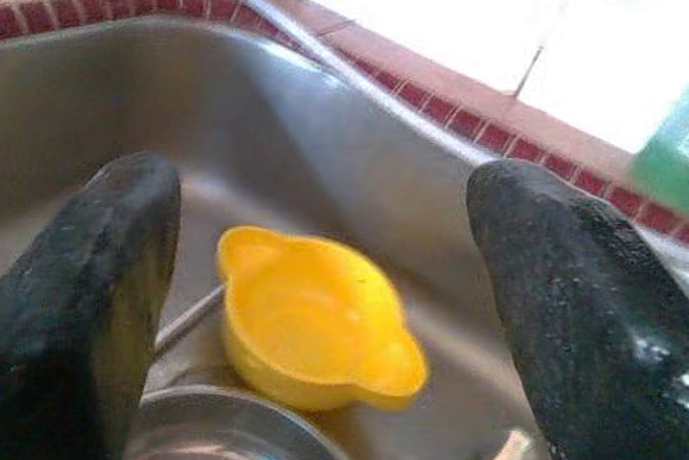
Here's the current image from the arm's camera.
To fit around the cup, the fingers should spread 11.3 centimeters.
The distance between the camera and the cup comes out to 35.8 centimeters.
